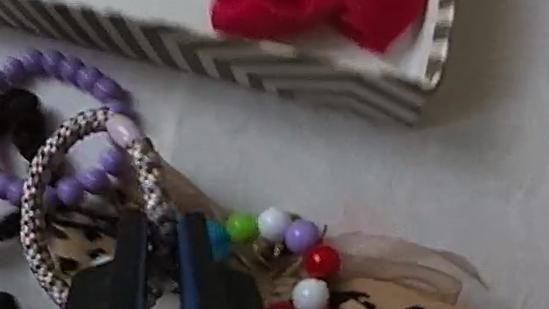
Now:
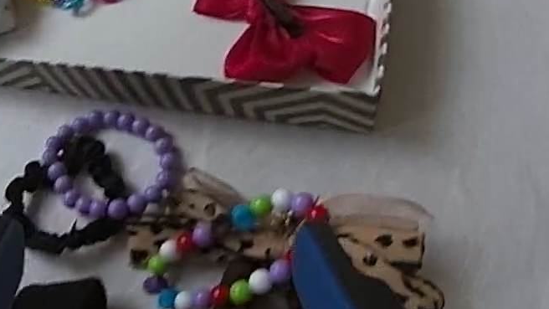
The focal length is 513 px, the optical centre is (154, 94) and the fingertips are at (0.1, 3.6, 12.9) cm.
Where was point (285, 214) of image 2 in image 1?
[274, 245]
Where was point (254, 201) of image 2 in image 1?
[233, 218]
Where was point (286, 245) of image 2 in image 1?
[271, 292]
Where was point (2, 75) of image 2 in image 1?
out of view
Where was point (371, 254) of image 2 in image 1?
out of view
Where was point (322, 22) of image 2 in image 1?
out of view
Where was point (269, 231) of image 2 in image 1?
[248, 263]
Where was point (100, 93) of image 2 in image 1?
[43, 30]
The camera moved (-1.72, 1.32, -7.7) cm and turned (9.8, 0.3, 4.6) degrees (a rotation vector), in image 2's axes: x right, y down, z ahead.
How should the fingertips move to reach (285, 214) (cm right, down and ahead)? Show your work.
In image 1: (274, 245)
Lens distortion: small
Without the rotation = (274, 245) rotated by (-9.8, -0.3, -4.6) degrees = (295, 335)
Shift in y = 335 - 214 = 121 px
Pixels from centre = 335 - 94 = 241 px
Depth = (focal length × move down - pixels from centre × move ahead) / shift = (513 × 1.32 - 241 × (-7.7)) / 121 = (677.16 - (-1855.7)) / 121 = 2532.86 / 121 = 20.9 cm
Right of the camera ≈ 5.6 cm
Down from the camera ≈ 5.1 cm
Offset = (right, down, depth) - fingertips = (5.6, 5.1, 20.9) - (0.1, 3.6, 12.9) = (5.5, 1.5, 8.0) cm
Would the fingertips close on that exact spot? no
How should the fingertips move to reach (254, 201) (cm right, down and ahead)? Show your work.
In image 1: (233, 218)
Lens distortion: small
Without the rotation = (233, 218) rotated by (-9.8, -0.3, -4.6) degrees = (249, 308)
Shift in y = 308 - 201 = 107 px
Pixels from centre = 308 - 94 = 214 px
Depth = (focal length × move down - pixels from centre × move ahead) / shift = (513 × 1.32 - 214 × (-7.7)) / 107 = (677.16 - (-1647.8)) / 107 = 2324.96 / 107 = 21.7 cm
Right of the camera ≈ 4.4 cm
Down from the camera ≈ 4.7 cm
Offset = (right, down, depth) - fingertips = (4.4, 4.7, 21.7) - (0.1, 3.6, 12.9) = (4.3, 1.1, 8.8) cm
Would the fingertips close on that exact spot? no
